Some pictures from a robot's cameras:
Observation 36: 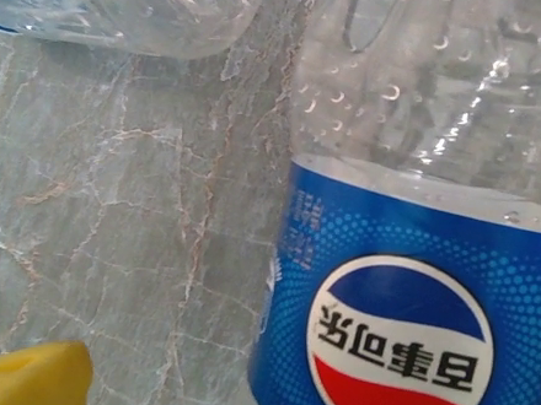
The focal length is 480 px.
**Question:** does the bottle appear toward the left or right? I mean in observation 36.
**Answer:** Right

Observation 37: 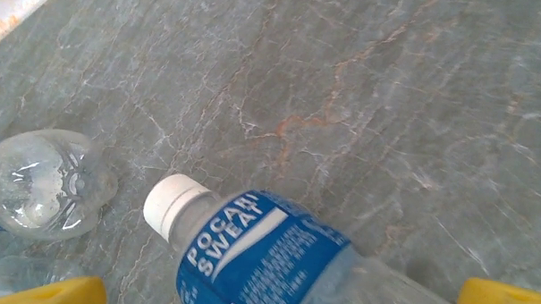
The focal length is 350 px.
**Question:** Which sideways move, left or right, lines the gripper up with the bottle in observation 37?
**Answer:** Left

